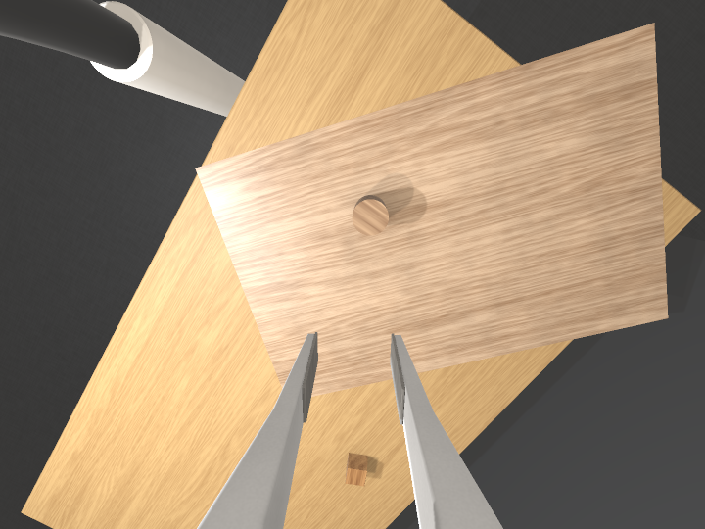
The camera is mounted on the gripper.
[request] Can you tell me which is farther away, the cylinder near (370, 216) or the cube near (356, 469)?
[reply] The cube
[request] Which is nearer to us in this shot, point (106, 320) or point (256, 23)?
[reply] Point (256, 23)
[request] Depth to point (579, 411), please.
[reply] 61.6 centimetres
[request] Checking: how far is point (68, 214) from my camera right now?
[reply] 133.9 centimetres
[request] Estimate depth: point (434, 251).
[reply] 51.3 centimetres
